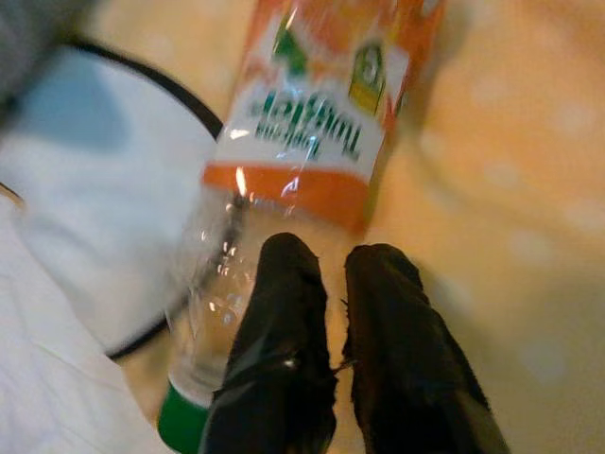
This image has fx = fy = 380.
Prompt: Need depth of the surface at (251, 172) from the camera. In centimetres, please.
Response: Approximately 11.2 cm

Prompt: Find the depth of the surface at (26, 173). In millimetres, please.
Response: Approximately 163 mm

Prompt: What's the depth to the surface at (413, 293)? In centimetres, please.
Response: Approximately 7.4 cm

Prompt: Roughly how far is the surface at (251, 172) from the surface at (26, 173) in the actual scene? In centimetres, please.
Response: Approximately 11.6 cm

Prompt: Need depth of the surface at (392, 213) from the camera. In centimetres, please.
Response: Approximately 12.3 cm

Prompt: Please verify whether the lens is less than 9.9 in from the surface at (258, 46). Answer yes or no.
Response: Yes

